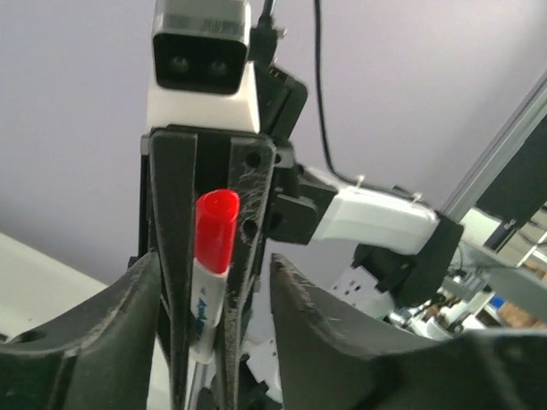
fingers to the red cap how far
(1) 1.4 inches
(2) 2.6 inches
(1) 1.4 inches

